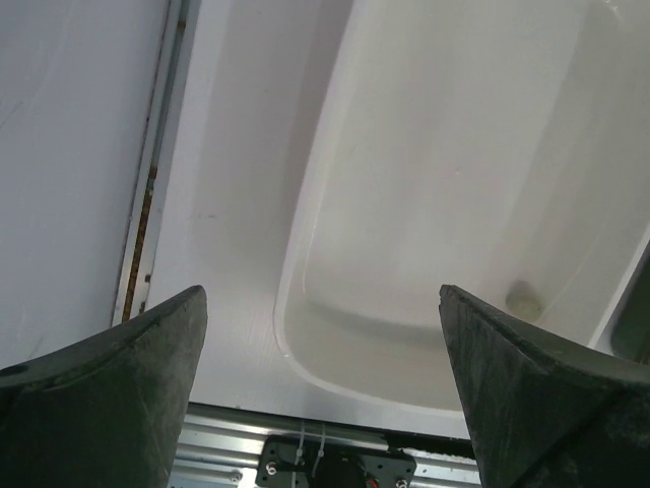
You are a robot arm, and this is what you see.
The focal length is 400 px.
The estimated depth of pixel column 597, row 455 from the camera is 6.6cm.
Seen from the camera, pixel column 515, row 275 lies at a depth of 46.5cm.
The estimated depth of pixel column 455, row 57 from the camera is 39.2cm.
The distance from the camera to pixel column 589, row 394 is 6.5cm.
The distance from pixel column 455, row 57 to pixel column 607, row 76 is 17.2cm.
